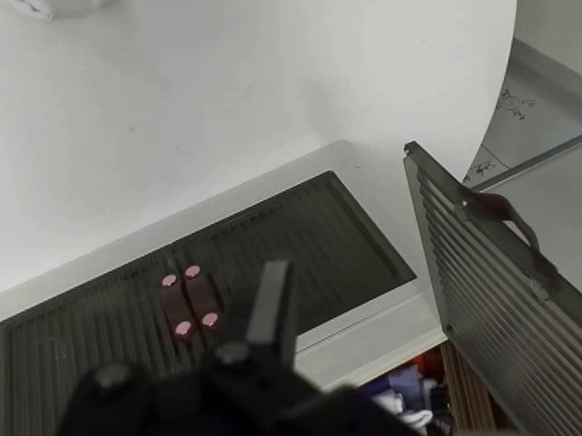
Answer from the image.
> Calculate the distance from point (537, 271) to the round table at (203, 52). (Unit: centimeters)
43.5 cm.
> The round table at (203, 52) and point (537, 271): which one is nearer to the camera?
Point (537, 271).
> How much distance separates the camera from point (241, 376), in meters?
0.112 m.
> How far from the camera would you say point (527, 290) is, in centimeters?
33.6 cm.
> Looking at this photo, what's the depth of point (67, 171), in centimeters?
68.1 cm.
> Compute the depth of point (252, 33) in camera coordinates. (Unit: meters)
0.659 m.
